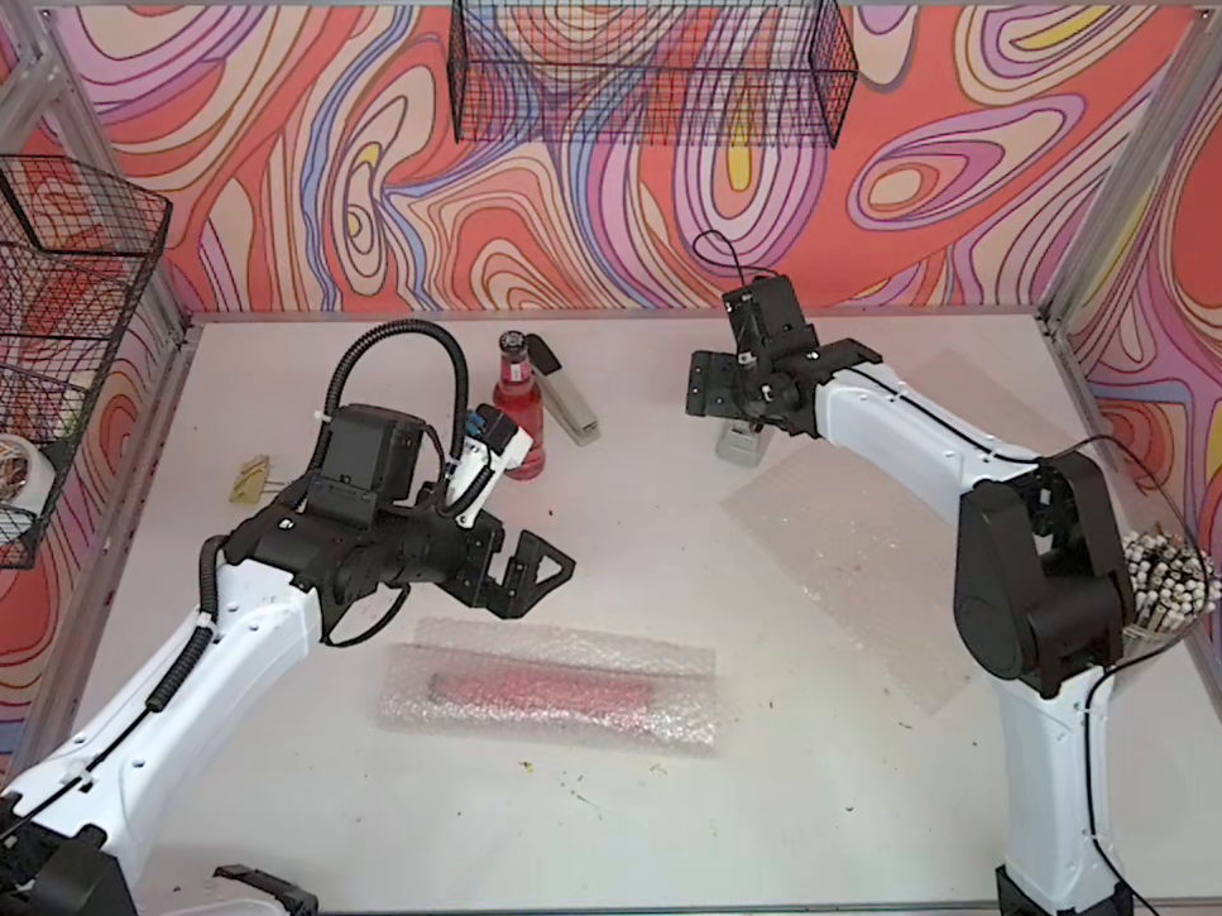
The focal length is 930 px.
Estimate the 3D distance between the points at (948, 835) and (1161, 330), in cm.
62.4
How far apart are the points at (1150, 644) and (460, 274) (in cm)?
85.9
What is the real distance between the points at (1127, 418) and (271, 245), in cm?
108.4
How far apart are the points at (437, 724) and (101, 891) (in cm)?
45.5
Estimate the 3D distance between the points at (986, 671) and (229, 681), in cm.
46.4
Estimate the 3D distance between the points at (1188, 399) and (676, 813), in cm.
70.8
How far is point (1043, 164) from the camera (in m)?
1.104
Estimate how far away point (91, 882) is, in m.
0.393
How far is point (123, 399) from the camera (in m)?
1.149
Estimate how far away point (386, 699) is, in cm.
85.2
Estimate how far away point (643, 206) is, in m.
1.149
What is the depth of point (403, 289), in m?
1.236
